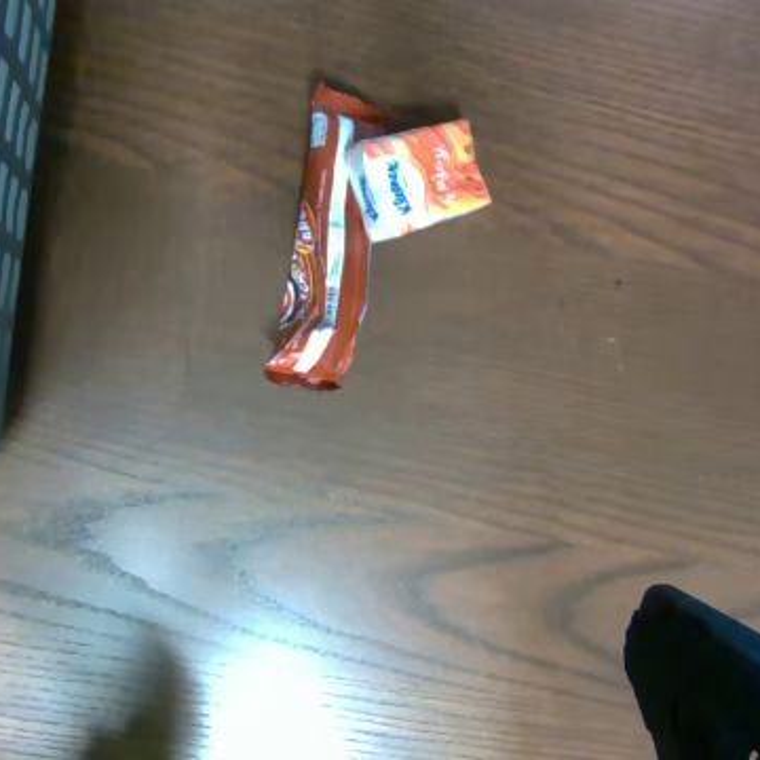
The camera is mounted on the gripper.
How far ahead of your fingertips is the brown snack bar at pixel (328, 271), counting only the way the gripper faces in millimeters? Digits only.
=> 294
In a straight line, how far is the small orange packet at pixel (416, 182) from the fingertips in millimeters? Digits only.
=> 309
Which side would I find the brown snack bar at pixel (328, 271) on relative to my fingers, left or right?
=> right
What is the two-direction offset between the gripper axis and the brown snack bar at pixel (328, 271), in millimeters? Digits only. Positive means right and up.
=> 16, -40
